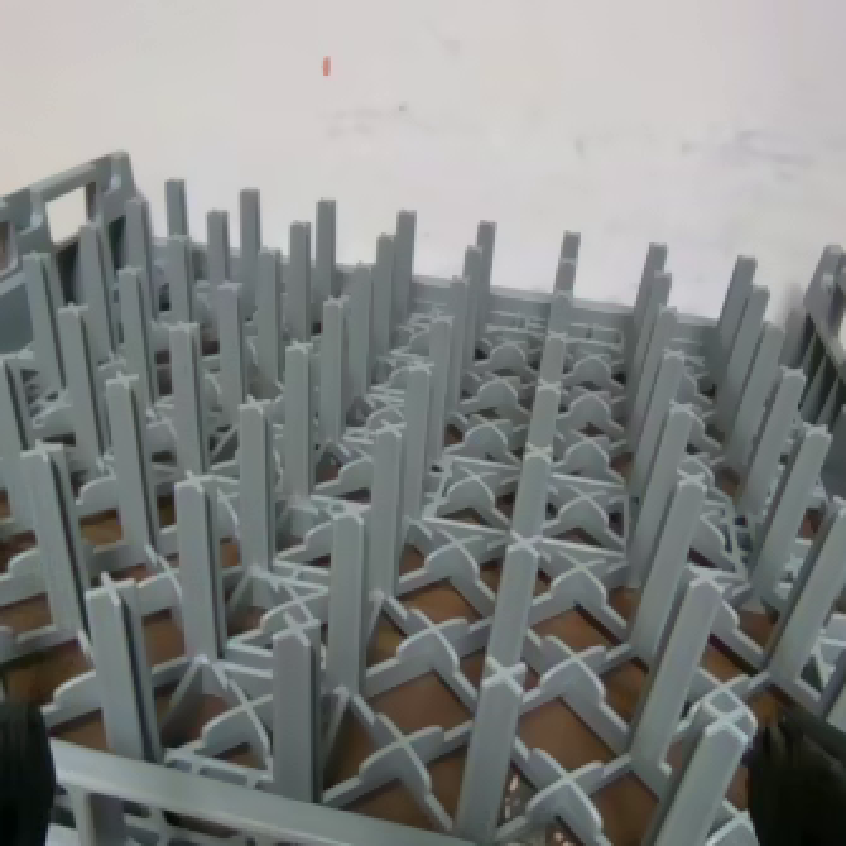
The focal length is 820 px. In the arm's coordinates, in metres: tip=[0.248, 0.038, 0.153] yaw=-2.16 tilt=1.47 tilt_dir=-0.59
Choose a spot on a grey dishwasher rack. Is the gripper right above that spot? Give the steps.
Grey dishwasher rack: pixel (425, 556)
Going straight down, the gripper lands: below the image
Gap right in the image ≈ 0.020 m
Gap up in the image ≈ 0.225 m
Image right, in the arm's axes = (cos(yaw), sin(yaw)) = (cos(-2.16), sin(-2.16)) = (-0.556, -0.831)
Image up, in the arm's axes = (-sin(yaw), cos(yaw)) = (0.831, -0.556)
Move = gap right × image right + gap up × image up = 0.020 × (-0.556, -0.831) + 0.225 × (0.831, -0.556) = (0.176, -0.142) m
New position = tip + move = (0.248, 0.038) + (0.176, -0.142) = (0.424, -0.104) m
Length of the move = √(0.176² + (-0.142)²) = 0.226 m
Lined up (within 0.02 m)? 0.226 ≥ 0.02, so no
